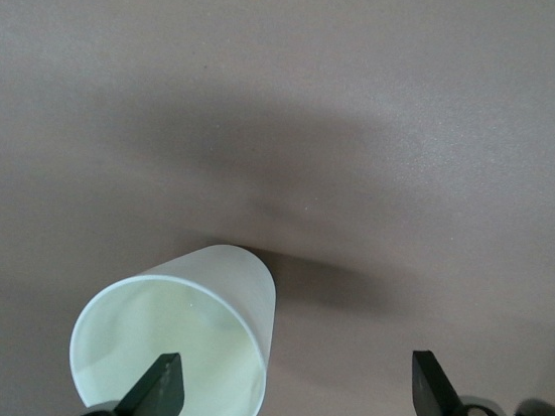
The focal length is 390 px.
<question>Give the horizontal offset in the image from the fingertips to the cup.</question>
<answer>left 5.8 cm</answer>
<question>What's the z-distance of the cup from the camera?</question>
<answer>22.4 cm</answer>
